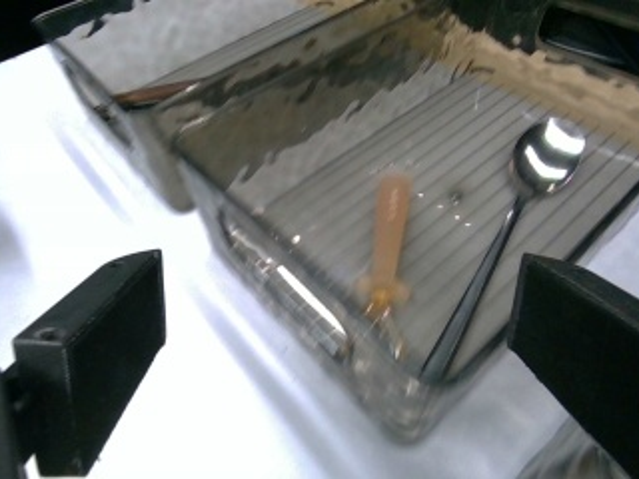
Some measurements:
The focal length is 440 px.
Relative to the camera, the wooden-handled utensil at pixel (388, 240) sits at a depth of 0.230 m.
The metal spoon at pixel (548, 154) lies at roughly 0.253 m from the camera.
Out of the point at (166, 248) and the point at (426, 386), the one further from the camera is the point at (166, 248).
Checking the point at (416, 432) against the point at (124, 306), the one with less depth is the point at (124, 306).
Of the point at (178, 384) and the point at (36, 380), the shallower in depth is the point at (36, 380).
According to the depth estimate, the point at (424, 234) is 0.248 m from the camera.
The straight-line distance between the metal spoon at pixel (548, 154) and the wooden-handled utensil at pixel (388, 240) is 0.108 m.
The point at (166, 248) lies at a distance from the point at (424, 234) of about 0.149 m.
